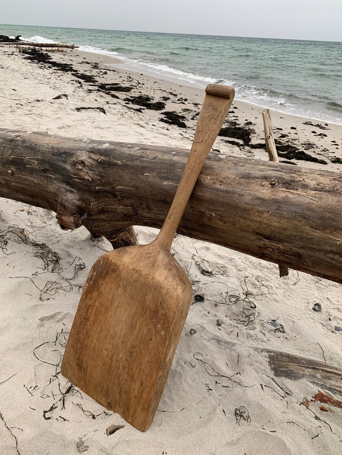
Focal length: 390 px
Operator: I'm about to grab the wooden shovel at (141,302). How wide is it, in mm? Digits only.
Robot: 259
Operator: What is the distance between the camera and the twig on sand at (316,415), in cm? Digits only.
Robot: 101.1
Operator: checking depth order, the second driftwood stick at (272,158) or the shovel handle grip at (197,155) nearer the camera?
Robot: shovel handle grip
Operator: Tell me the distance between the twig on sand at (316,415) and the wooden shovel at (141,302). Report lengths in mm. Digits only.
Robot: 556
